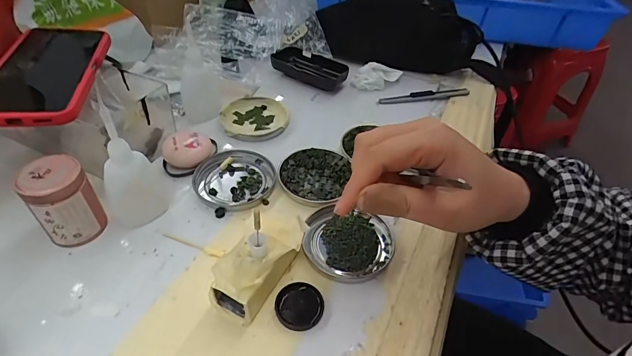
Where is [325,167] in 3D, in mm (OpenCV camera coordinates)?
(10, -11, 389)

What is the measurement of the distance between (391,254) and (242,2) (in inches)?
18.84

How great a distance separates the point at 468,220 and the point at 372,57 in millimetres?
489

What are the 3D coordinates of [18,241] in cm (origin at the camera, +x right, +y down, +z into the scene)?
(-24.8, 5.3, 30.9)

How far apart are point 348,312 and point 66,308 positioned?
0.208m

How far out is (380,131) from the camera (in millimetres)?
242

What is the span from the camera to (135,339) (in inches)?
10.20

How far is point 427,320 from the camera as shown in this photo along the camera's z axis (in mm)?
280

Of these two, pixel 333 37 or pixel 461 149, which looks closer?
pixel 461 149

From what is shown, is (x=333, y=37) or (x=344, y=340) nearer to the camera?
(x=344, y=340)

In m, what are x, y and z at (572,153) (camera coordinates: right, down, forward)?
(1.315, -0.125, 1.900)

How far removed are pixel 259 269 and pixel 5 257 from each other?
0.213 metres

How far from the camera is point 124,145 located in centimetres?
29.0

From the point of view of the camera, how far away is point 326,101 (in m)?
0.503

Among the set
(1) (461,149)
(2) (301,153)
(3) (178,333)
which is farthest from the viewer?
(2) (301,153)

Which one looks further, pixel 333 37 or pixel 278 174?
pixel 333 37

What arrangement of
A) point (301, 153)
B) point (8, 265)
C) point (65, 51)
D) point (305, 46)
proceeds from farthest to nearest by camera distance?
point (305, 46)
point (65, 51)
point (301, 153)
point (8, 265)

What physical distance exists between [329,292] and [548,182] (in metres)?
0.182

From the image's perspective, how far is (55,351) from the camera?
0.251m

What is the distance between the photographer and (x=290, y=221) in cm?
29.9

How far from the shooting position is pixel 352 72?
536 millimetres

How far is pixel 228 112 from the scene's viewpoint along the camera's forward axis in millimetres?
458

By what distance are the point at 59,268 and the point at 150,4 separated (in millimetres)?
415
